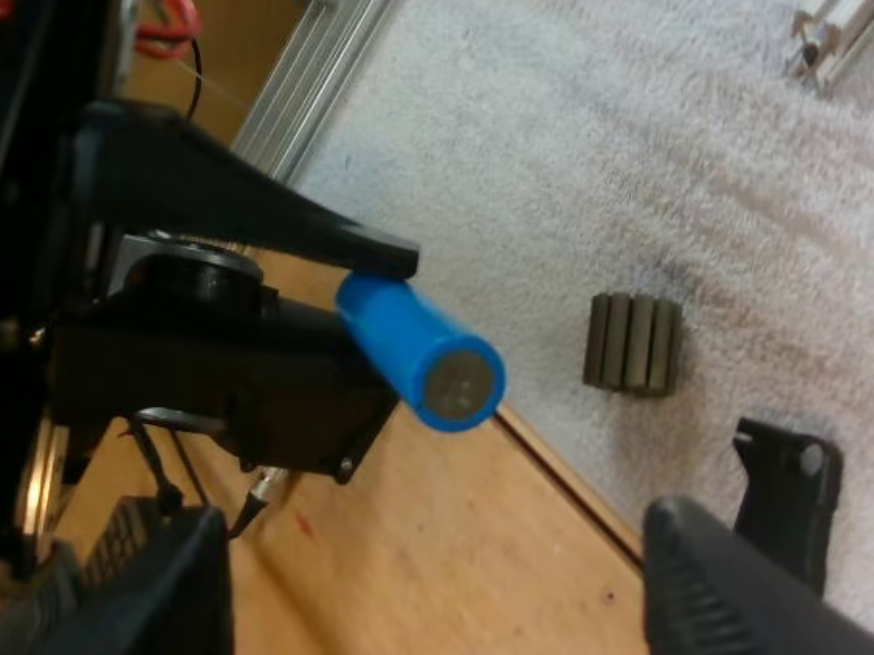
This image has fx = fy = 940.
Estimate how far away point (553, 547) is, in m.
0.452
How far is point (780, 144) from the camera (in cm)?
42.0
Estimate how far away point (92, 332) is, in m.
0.204
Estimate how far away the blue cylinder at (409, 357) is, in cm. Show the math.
True size ≈ 1.7 cm
Edge pixels: (390, 384), (442, 315)
Size in pixels = sqrt((442 - 390)^2 + (384 - 315)^2) = 86 px
Distance = focal length * true size / size in pixels = 940 * 1.7 / 86 = 18.6 cm
